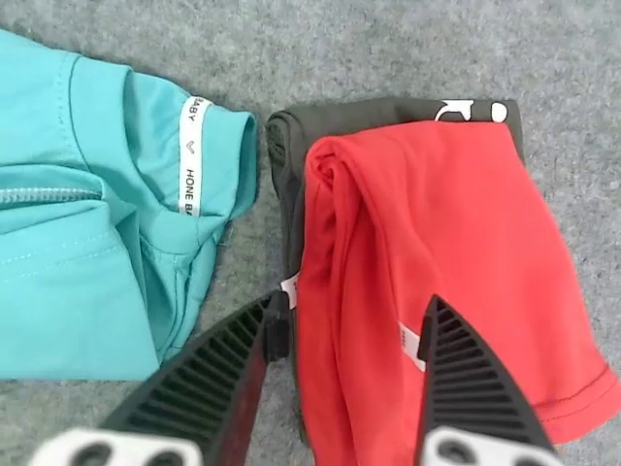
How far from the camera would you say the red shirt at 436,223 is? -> The camera is 196 mm from the red shirt at 436,223.
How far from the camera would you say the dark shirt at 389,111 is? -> The camera is 217 mm from the dark shirt at 389,111.
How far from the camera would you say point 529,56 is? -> The camera is 270 mm from point 529,56.
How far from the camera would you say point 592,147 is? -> The camera is 283 mm from point 592,147.
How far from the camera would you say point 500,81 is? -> The camera is 263 mm from point 500,81.
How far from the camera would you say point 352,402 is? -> The camera is 174 mm from point 352,402.
